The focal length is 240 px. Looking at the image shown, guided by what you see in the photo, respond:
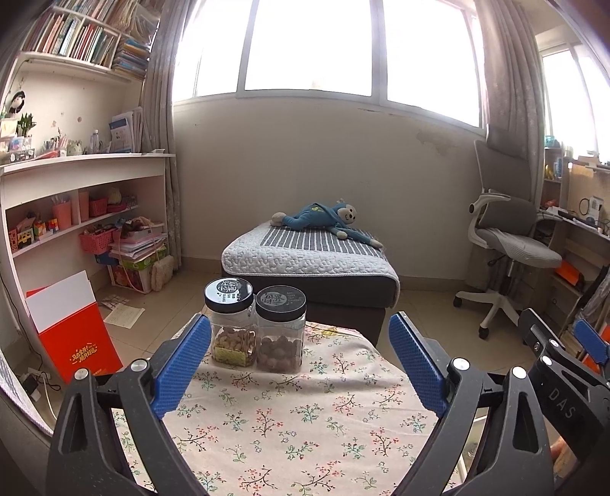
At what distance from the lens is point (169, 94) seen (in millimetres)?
921

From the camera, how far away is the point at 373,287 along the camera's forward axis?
2.225 feet

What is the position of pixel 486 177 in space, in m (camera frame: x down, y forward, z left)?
(-0.414, 0.948, -1.025)

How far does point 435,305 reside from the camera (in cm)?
116.9

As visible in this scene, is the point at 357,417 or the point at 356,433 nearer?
the point at 356,433

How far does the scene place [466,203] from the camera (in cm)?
115.7

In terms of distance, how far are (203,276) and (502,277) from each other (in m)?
1.850

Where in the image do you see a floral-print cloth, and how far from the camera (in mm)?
[305, 412], 342 mm

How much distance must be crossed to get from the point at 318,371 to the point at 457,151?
1374mm

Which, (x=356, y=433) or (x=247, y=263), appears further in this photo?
(x=247, y=263)

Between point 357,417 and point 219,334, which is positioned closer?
point 357,417

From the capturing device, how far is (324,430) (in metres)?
0.306

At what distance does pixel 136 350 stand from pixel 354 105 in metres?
1.538

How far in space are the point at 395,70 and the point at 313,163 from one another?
78.1 cm

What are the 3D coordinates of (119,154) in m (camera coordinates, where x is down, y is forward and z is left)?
(-0.390, 0.670, 0.721)

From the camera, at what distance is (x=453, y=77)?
0.929 meters

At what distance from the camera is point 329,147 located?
3.745ft

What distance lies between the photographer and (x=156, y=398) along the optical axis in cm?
5.6
